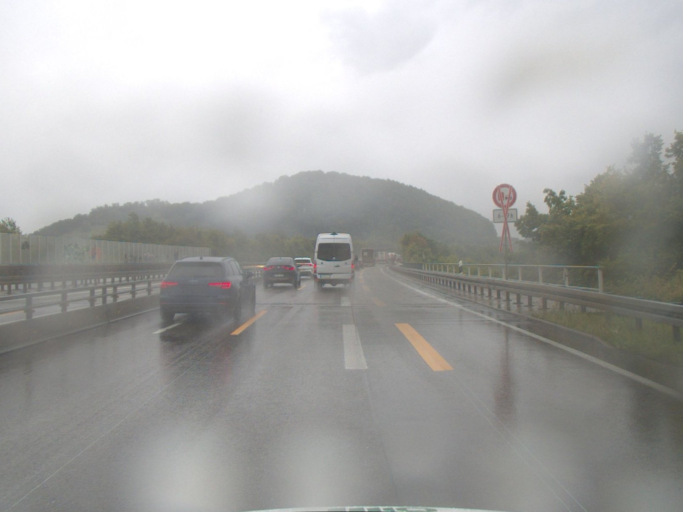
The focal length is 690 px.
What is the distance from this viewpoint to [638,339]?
10773 millimetres

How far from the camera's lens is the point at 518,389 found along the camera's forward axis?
21.4 meters

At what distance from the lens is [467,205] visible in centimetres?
2172

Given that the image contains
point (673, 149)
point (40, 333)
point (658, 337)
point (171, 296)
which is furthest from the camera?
point (673, 149)

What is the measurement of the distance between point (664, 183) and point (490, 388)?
13574mm

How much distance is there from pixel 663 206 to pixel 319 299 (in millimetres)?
15963

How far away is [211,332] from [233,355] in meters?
1.36

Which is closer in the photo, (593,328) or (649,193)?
(593,328)

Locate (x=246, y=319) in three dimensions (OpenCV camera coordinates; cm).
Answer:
(-222, 142, 1619)

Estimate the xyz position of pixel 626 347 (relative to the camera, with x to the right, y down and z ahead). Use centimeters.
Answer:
(444, 135, 1073)

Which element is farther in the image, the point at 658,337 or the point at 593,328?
the point at 593,328

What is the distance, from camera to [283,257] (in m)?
31.9

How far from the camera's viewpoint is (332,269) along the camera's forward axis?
105ft

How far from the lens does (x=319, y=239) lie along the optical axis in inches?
1264

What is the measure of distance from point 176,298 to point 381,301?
10872 mm

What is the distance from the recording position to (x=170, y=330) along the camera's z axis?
14.1 m

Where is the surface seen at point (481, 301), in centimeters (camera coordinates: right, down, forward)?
(439, 136, 2162)

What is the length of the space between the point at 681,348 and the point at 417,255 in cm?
1232

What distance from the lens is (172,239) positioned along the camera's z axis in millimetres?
14542

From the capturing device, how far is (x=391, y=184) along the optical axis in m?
21.8

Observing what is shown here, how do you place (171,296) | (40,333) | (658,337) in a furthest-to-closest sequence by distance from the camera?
(171,296)
(40,333)
(658,337)

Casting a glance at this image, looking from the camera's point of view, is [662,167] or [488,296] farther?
[662,167]

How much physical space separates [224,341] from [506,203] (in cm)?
1077
